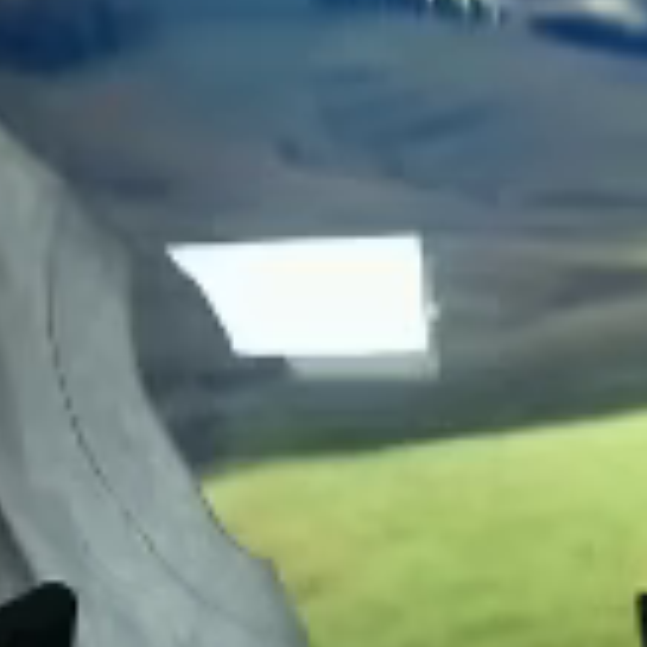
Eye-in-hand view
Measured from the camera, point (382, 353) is 42.0 centimetres away.
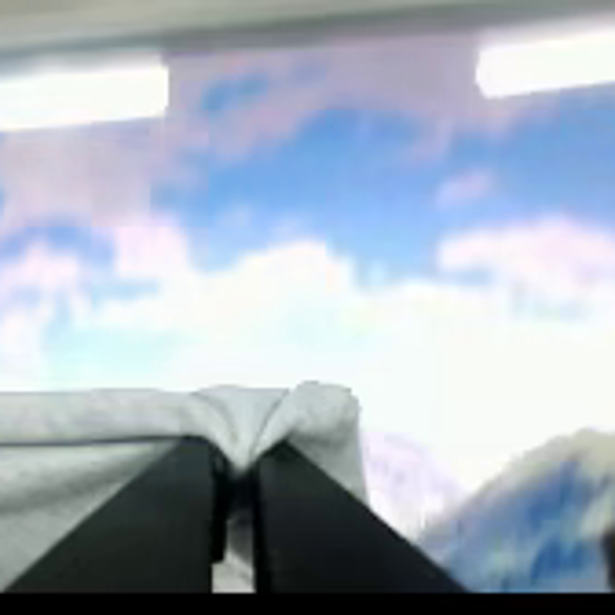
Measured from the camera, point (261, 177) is 84.9 centimetres away.
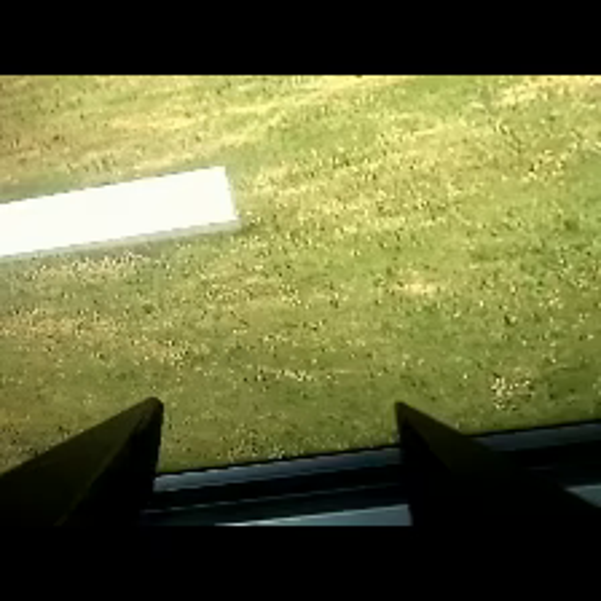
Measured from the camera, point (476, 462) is 12.5 centimetres away.
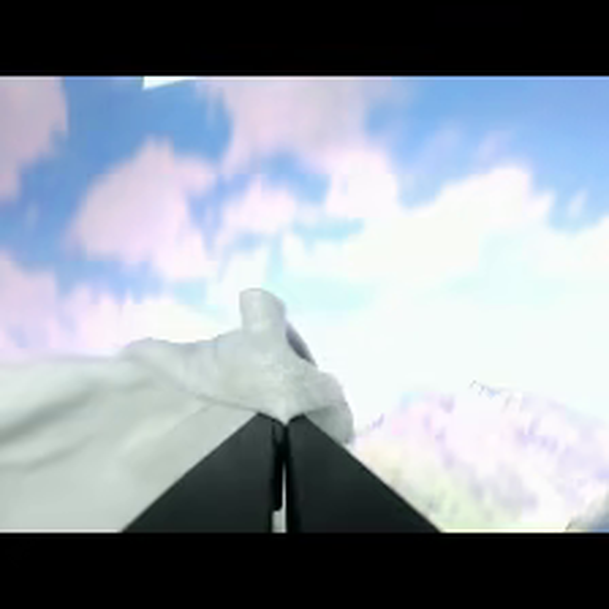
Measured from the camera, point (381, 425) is 56.7 centimetres away.
